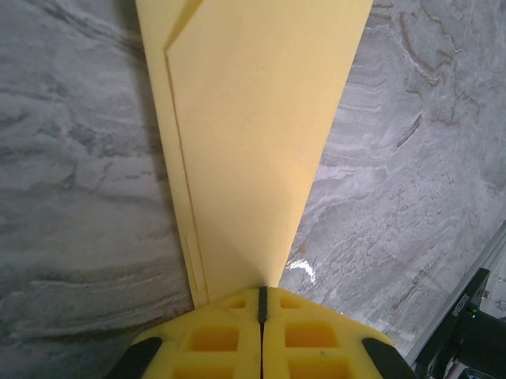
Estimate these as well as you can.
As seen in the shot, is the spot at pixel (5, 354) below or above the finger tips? below
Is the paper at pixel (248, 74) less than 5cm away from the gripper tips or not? no
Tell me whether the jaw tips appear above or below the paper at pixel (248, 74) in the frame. below
